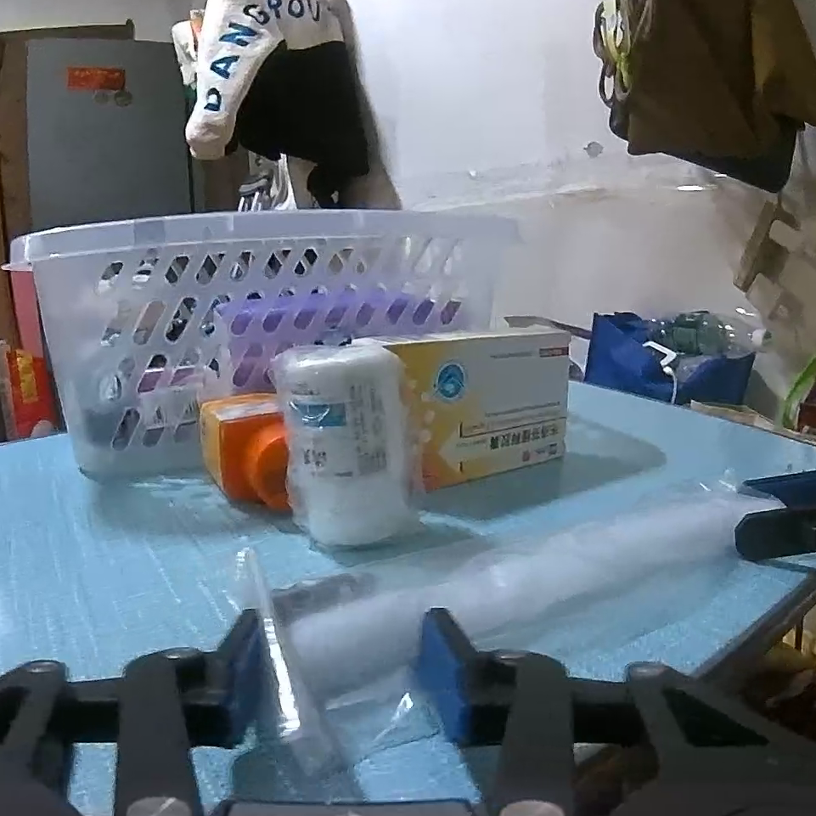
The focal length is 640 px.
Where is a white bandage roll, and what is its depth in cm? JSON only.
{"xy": [348, 445], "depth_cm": 22.2}
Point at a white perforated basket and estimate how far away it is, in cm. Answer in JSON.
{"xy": [259, 322], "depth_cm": 31.3}
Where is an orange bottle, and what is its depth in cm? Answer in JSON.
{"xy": [250, 458], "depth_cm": 27.0}
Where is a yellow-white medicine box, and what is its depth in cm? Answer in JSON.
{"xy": [497, 407], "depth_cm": 30.2}
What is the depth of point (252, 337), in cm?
31.6
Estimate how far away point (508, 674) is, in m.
0.106
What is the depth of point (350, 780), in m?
0.126
